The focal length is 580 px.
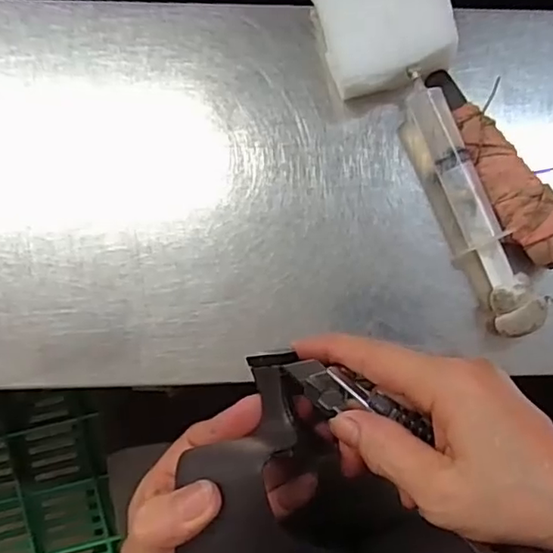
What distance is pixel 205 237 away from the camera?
31.0 centimetres

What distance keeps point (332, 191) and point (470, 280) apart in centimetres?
8.6

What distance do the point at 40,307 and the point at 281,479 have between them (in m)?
0.15

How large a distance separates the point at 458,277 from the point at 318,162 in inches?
3.71

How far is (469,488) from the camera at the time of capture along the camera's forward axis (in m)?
0.21

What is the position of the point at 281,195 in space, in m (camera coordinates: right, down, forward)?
(0.005, -0.041, 0.310)

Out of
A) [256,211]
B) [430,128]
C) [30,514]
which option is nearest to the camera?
[430,128]

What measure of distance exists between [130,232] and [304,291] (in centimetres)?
9.3

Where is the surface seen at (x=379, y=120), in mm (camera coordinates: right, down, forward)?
(56, -81, 307)

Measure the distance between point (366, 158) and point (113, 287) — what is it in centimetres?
14.5

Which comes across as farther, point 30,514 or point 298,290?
point 30,514

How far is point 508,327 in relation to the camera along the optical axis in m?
0.27

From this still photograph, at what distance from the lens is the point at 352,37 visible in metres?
0.29

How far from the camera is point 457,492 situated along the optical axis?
0.22 m

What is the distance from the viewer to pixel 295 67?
31.9 centimetres

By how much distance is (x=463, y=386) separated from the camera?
23.0cm

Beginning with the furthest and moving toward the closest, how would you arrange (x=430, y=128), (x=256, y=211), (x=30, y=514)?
(x=30, y=514)
(x=256, y=211)
(x=430, y=128)

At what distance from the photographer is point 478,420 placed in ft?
0.72

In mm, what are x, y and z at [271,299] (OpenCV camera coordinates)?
(0, 13, 307)

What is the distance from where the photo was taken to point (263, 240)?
309 millimetres

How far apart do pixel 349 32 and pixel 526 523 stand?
0.23m
